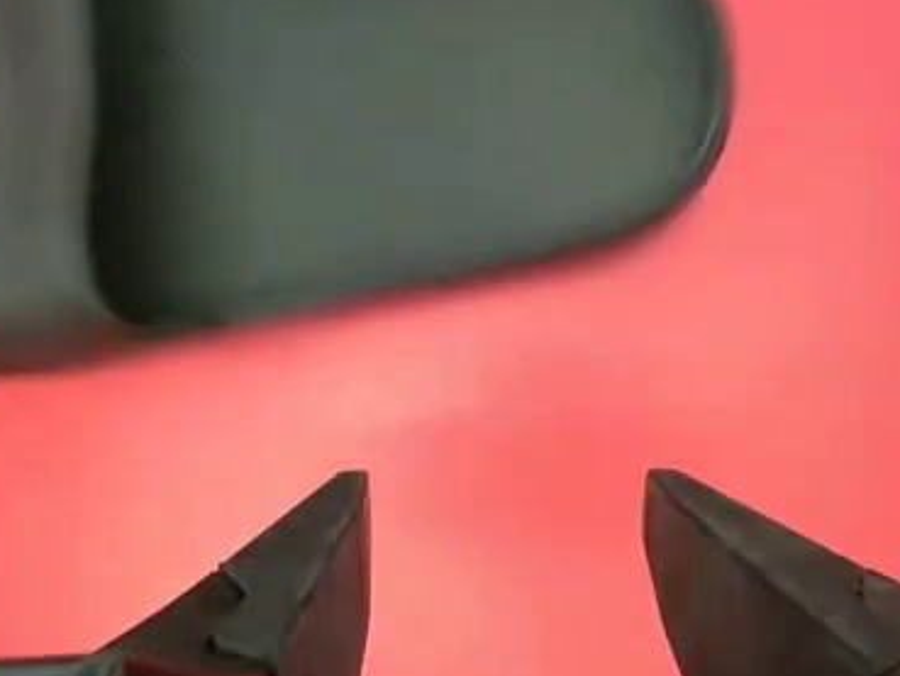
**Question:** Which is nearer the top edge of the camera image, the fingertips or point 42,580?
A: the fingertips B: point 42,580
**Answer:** A

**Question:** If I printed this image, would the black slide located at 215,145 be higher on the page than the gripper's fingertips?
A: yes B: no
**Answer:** A

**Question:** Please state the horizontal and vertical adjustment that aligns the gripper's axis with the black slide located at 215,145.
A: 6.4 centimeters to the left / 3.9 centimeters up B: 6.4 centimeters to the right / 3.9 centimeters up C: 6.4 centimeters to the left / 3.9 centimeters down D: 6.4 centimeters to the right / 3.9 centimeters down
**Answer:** A

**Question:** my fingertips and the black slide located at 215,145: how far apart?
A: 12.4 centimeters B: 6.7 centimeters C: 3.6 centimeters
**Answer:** A

